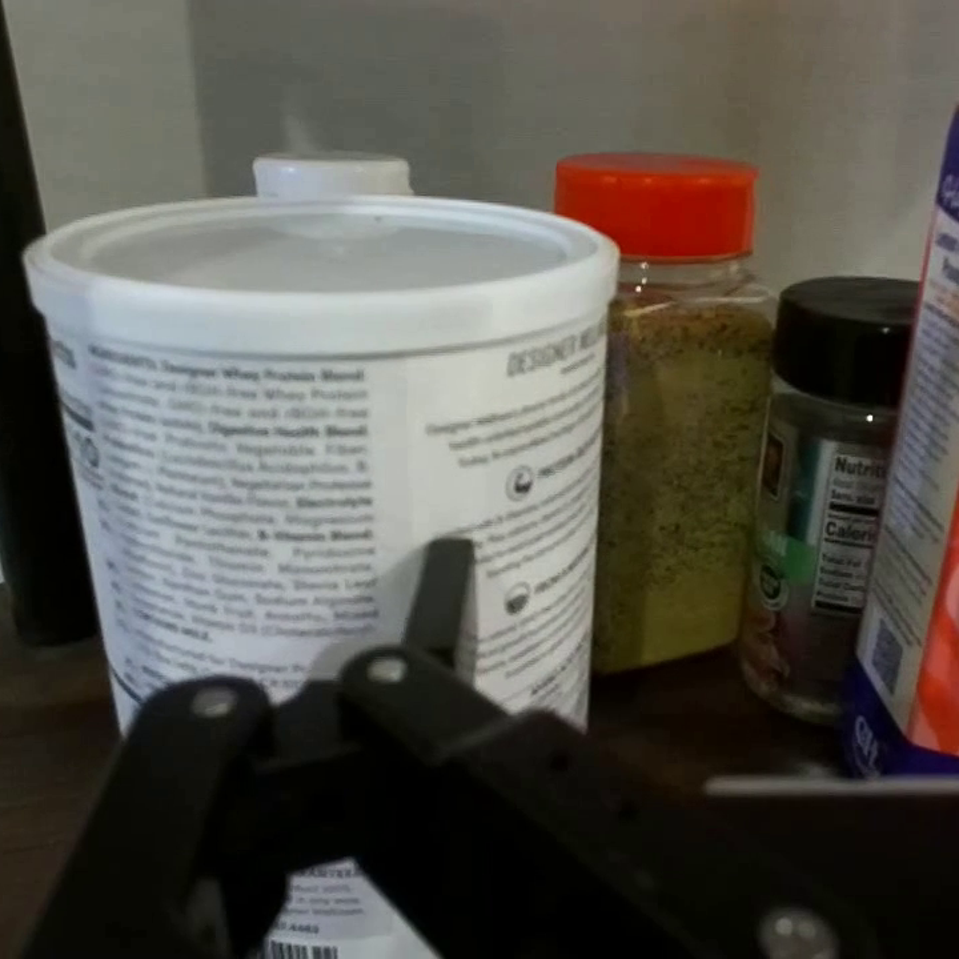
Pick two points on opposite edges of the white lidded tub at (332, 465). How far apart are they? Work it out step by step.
Actual size ≈ 9.0 cm
Edges: (68, 448), (600, 437)
Size in pixels = √((600 − 68)² + (448 − 437)²) = 532 px
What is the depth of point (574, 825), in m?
0.084
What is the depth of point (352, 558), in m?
0.152
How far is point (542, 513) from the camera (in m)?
0.169
